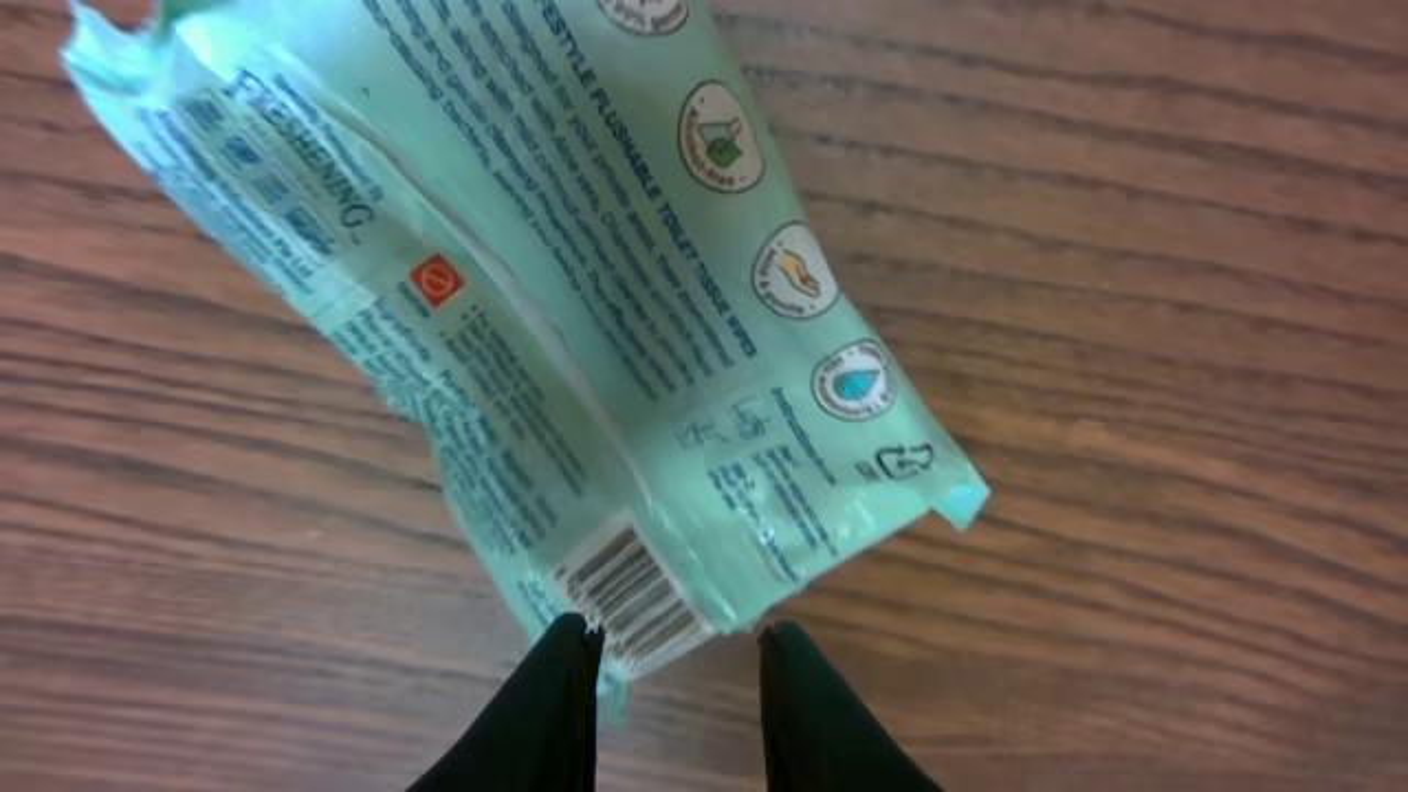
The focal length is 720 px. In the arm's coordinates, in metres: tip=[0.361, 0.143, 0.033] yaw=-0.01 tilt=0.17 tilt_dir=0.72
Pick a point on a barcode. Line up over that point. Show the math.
Barcode: at (619, 584)
Where the gripper would land: (678, 551)
Gap right in the image ≈ -0.010 m
Gap up in the image ≈ -0.005 m
Image right, in the arm's axes = (cos(yaw), sin(yaw)) = (cos(-0.01), sin(-0.01)) = (1.000, -0.010)
Image up, in the arm's axes = (-sin(yaw), cos(yaw)) = (0.010, 1.000)
Move = gap right × image right + gap up × image up = -0.010 × (1.000, -0.010) + (-0.005) × (0.010, 1.000) = (-0.010, -0.005) m
Goal = tip + move = (0.361, 0.143) + (-0.010, -0.005) = (0.351, 0.138) m
Length of the move = √((-0.010)² + (-0.005)²) = 0.011 m
Lined up before the move (within 0.02 m)? 0.011 < 0.02, so yes
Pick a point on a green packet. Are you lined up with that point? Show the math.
Green packet: at (480, 168)
Where the gripper would land: (678, 551)
Gap right in the image ≈ -0.027 m
Gap up in the image ≈ 0.062 m
Image right, in the arm's axes = (cos(yaw), sin(yaw)) = (cos(-0.01), sin(-0.01)) = (1.000, -0.010)
Image up, in the arm's axes = (-sin(yaw), cos(yaw)) = (0.010, 1.000)
Move = gap right × image right + gap up × image up = -0.027 × (1.000, -0.010) + 0.062 × (0.010, 1.000) = (-0.026, 0.062) m
Goal = tip + move = (0.361, 0.143) + (-0.026, 0.062) = (0.335, 0.205) m
Length of the move = √((-0.026)² + 0.062²) = 0.067 m
Lined up (within 0.02 m)? 0.067 ≥ 0.02, so no
